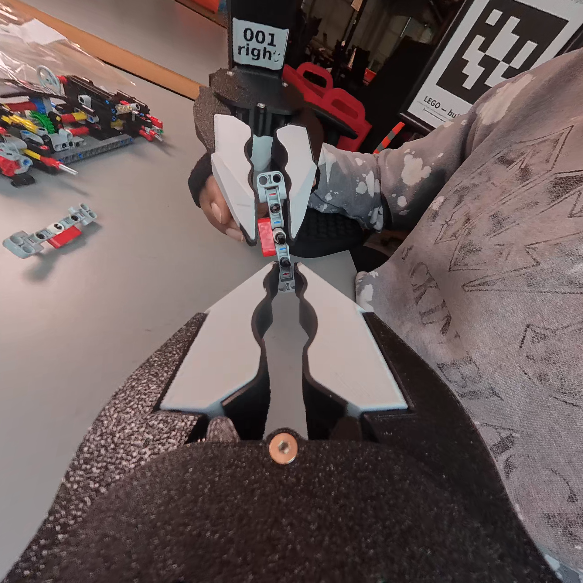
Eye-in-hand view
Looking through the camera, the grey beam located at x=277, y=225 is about 14.8 cm away.
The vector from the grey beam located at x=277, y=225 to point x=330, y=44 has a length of 648.1 cm.
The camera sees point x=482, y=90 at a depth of 53.5 cm.
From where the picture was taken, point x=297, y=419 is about 18.7 cm away.
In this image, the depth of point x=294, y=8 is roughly 16.2 cm.
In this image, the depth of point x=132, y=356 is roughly 17.0 cm.
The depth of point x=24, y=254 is 17.0 cm.
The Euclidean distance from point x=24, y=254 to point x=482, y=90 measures 81.7 cm.
